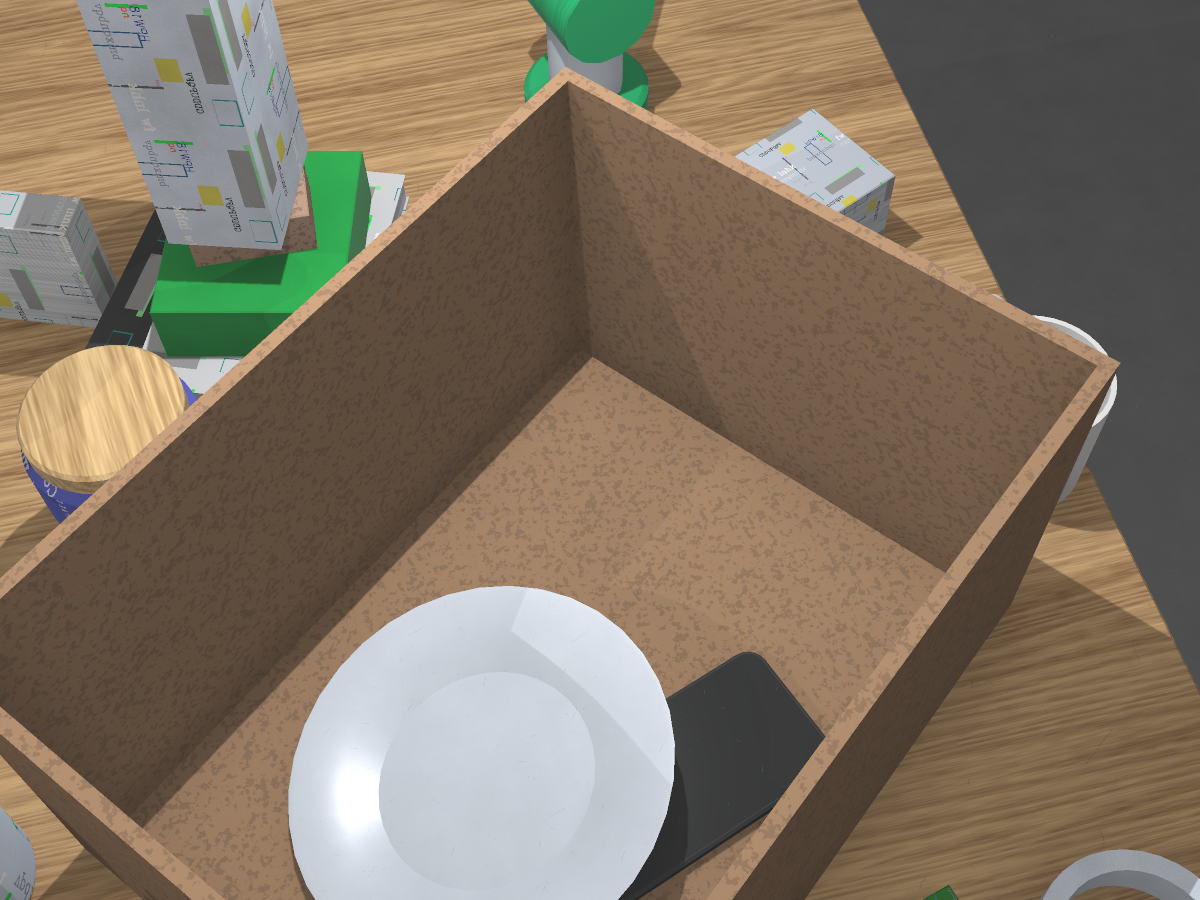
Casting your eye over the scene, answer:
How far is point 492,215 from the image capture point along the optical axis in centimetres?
75.4

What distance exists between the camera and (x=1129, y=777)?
77.6 cm

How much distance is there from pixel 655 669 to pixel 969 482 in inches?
7.49

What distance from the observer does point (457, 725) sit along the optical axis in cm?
77.9

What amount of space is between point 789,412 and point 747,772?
0.193 meters

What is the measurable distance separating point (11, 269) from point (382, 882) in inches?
17.01

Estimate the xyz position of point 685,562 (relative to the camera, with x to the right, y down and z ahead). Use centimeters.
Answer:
(4.7, 6.2, 84.5)

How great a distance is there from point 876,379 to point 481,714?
0.857ft

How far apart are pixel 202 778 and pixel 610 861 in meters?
0.220

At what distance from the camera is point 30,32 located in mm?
1093

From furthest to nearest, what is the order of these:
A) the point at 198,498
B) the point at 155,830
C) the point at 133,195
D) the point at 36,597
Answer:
1. the point at 133,195
2. the point at 155,830
3. the point at 198,498
4. the point at 36,597

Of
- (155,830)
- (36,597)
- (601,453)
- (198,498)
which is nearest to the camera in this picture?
(36,597)

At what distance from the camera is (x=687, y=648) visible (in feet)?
2.678

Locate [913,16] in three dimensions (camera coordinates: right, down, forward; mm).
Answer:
(491, -679, 2394)

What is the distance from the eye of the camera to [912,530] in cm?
83.0

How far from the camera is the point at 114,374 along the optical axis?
30.16 inches

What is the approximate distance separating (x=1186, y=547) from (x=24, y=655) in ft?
5.136

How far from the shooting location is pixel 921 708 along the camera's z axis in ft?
2.374

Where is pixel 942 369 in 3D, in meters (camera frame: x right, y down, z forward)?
(0.160, -0.038, 0.716)

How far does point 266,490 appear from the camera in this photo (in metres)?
0.714

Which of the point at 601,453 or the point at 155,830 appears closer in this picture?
the point at 155,830

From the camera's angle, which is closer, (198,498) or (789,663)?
(198,498)

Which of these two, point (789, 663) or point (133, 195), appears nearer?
point (789, 663)
